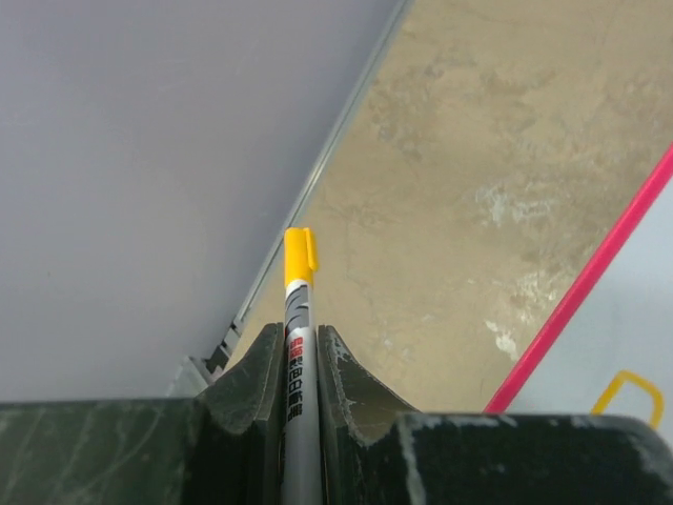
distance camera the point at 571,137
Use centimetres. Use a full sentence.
From the viewpoint of this photo, the point at 571,137 is 38.1 cm away.

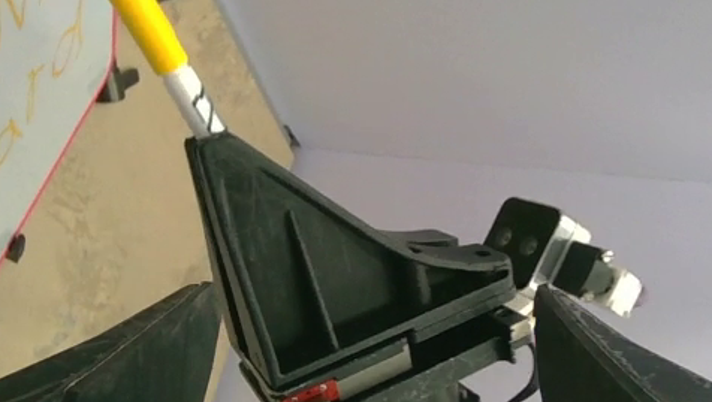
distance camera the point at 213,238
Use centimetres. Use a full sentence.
From the viewpoint of this photo, the point at 213,238 is 21.2 cm away.

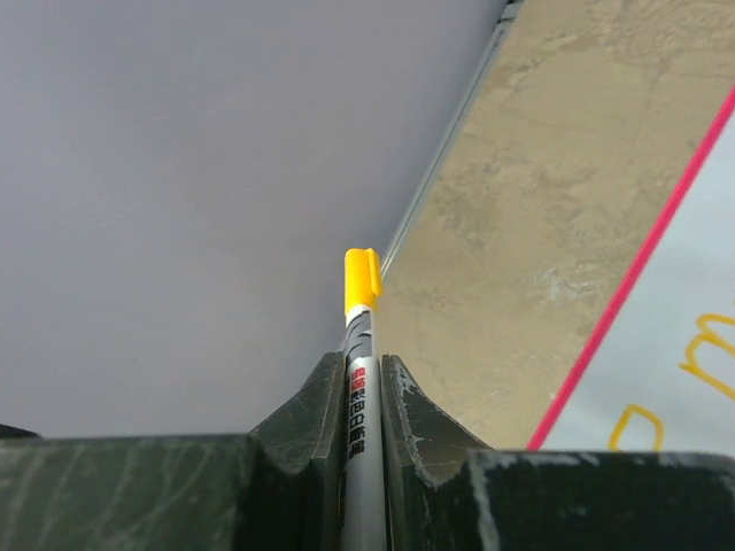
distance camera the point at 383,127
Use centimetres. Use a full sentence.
From the viewpoint of this photo, the point at 383,127 is 66.1 cm away.

